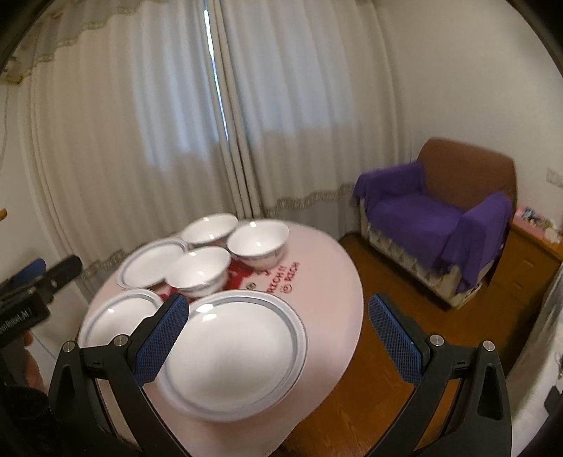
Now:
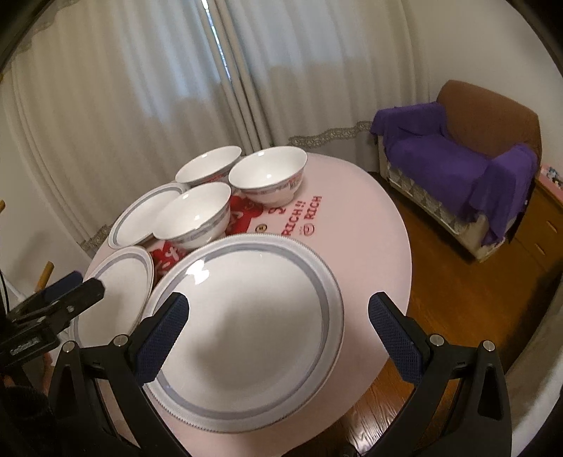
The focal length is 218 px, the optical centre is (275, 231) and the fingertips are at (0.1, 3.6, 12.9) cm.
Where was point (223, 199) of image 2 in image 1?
[223, 262]
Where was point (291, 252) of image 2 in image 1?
[273, 305]
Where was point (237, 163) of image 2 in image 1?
[234, 232]
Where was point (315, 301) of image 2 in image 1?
[287, 341]
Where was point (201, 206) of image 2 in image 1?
[204, 265]
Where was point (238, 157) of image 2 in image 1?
[235, 226]
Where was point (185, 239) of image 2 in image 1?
[192, 290]
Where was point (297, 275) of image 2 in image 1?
[275, 321]
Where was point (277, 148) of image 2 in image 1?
[266, 222]
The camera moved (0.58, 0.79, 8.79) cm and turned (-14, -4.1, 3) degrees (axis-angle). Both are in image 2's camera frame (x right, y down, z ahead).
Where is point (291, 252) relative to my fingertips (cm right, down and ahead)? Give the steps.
Match in image 1: (273, 305)
Lens distortion: small
Corrected for the turn = (273, 305) rotated by (14, 4.1, -3) degrees = (291, 249)
Disparity in y = 249 - 252 = -3 px, too small to triangulate
Depth: about 21.3 cm
Right of the camera = (x - centre x) * depth / focal length = (291 - 275) * 21.3 / 218 = 1.6 cm
Down from the camera = (y - centre y) * depth / focal length = (252 - 231) * 21.3 / 218 = 2.1 cm
From the fingertips = (right, down, depth) - fingertips = (1.6, 2.1, 21.3) - (0.1, 3.6, 12.9) = (1.5, -1.5, 8.4) cm
Between the fingers? no
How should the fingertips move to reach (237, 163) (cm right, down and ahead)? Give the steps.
Match in image 1: (234, 232)
Lens distortion: too large to triangulate
Depth: about 33.0 cm
Right of the camera: about -6.1 cm
Down from the camera: about -10.7 cm
From the fingertips = (right, down, depth) - fingertips = (-6.1, -10.7, 33.0) - (0.1, 3.6, 12.9) = (-6.2, -14.3, 20.1) cm
Between the fingers? no
